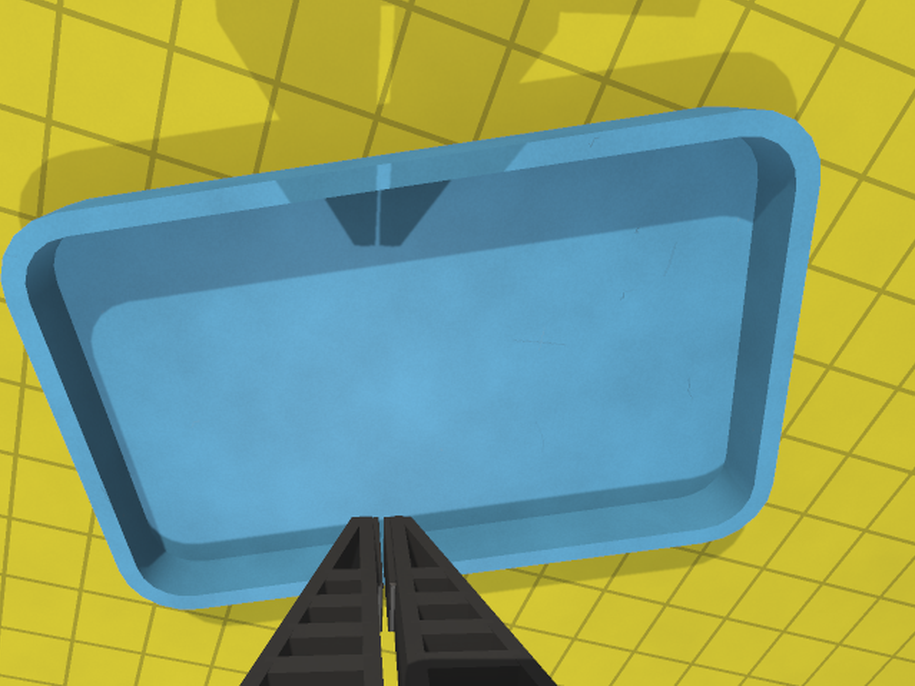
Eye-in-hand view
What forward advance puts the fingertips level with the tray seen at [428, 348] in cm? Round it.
8 cm
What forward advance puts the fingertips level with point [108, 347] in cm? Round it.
8 cm
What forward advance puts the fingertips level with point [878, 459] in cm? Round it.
8 cm
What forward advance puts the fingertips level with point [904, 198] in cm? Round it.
8 cm
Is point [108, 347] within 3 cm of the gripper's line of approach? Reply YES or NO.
NO
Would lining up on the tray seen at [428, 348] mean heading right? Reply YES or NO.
YES
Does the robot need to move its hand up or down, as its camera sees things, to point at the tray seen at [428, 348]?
Up
